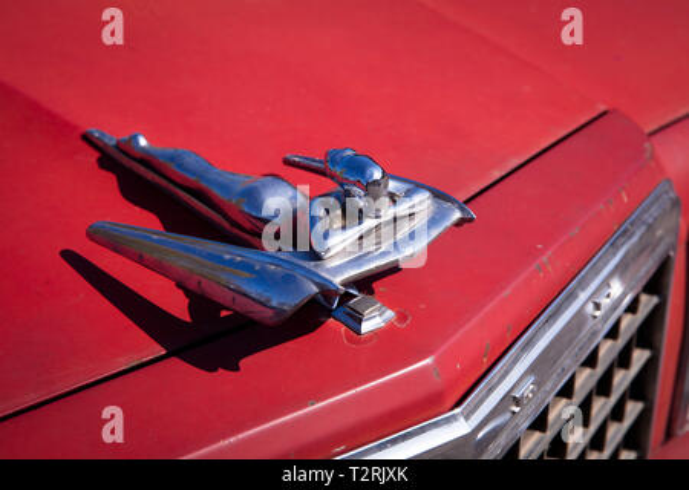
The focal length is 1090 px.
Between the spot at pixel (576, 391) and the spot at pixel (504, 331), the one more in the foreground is the spot at pixel (504, 331).
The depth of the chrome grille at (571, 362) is 27 in.
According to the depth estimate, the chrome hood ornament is 23 in from the camera.
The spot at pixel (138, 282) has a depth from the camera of 24 in.
